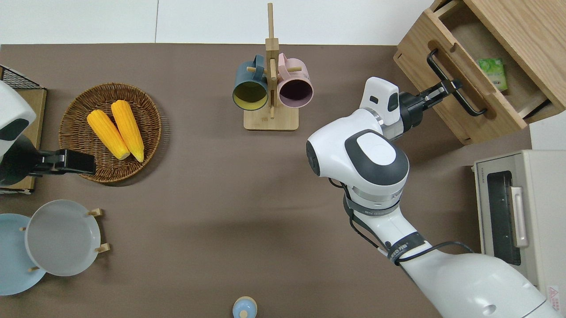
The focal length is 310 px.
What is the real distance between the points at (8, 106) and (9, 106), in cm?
0.1
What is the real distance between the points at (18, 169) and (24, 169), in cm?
0.8
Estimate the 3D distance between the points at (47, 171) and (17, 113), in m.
0.131
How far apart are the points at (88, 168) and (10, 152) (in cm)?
10.6
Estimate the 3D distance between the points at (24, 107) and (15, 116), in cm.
1.3
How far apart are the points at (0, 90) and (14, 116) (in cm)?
3.8
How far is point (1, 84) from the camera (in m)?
0.362
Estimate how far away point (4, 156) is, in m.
0.377
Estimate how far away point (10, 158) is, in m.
0.381
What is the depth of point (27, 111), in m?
0.357
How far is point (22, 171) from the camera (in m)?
0.405
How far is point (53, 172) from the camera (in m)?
0.458
